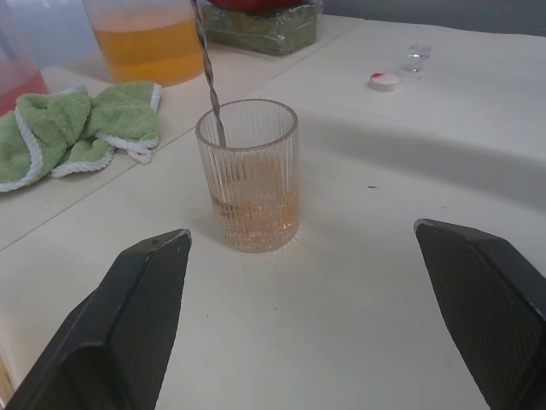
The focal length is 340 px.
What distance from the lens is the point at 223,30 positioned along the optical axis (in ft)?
1.914

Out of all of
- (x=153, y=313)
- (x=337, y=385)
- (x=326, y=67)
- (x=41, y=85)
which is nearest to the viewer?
(x=153, y=313)

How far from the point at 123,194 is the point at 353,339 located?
0.246 metres

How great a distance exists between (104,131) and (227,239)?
0.688ft

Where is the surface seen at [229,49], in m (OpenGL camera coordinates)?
(-0.079, 0.280, -0.602)

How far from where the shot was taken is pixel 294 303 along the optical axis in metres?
0.225

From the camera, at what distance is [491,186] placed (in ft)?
0.955

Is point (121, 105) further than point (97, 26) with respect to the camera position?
No

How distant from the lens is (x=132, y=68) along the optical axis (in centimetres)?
46.5

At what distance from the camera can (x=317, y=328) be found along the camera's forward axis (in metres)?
0.210

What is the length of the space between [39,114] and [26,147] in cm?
3.7

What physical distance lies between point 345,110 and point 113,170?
0.274m

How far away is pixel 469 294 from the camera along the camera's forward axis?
75 mm

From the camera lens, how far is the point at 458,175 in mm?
305

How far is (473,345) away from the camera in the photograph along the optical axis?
0.075 m

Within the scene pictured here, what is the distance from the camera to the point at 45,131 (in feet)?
1.099

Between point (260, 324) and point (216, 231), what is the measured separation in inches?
3.67

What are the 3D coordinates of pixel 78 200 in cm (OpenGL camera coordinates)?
(-18.7, 0.5, -32.2)

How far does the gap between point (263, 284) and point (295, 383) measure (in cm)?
7.0

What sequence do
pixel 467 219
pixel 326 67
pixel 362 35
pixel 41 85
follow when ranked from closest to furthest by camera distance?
pixel 467 219 < pixel 41 85 < pixel 326 67 < pixel 362 35

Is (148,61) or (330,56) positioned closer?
(148,61)

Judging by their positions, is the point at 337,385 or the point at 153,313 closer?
the point at 153,313

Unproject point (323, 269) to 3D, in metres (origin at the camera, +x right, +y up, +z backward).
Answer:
(0.037, -0.047, -0.244)
